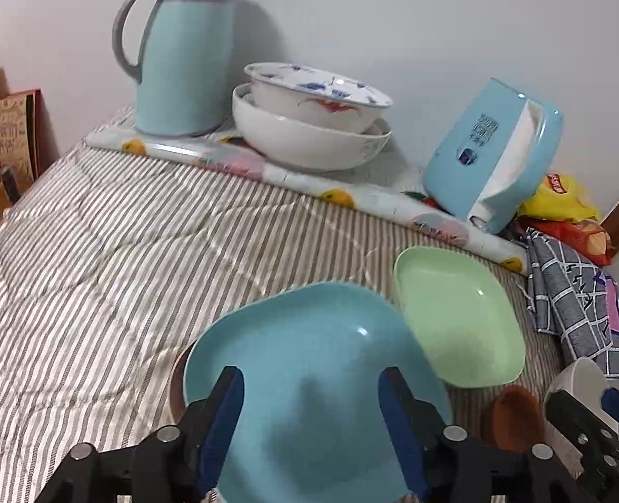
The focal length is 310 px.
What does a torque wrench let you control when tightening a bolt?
How much turning force is applied

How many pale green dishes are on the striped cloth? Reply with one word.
One

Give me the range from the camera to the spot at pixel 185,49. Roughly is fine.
11 inches

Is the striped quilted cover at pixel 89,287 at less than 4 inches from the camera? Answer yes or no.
no

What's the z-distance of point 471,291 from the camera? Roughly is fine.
12 inches

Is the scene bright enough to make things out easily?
Yes, it is evenly lit and the main objects are easy to make out, though the image is a little soft.

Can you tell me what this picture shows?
Dark gripper fingers reach over plates, bowls and other household items set out on a striped cloth against a pale wall.

